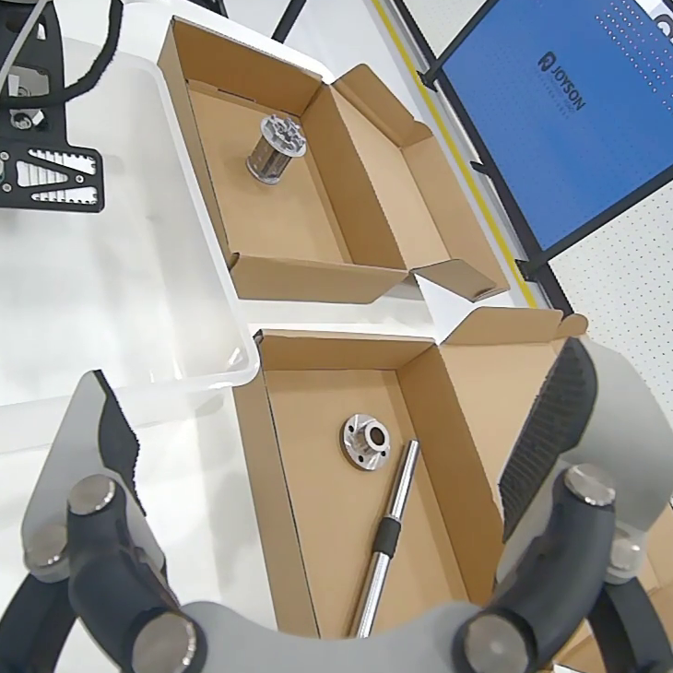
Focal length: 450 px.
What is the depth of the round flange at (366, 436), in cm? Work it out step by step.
Actual span ~ 5.1 cm
Edge pixels: (366, 414), (366, 470)
Span in pixels = 470 - 414 = 56 px
Depth = focal length * actual span / span in pixels = 450 * 5.1 / 56 = 41.0 cm
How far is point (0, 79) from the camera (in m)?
0.226
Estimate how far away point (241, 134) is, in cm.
55.3
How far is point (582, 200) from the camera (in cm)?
215.1
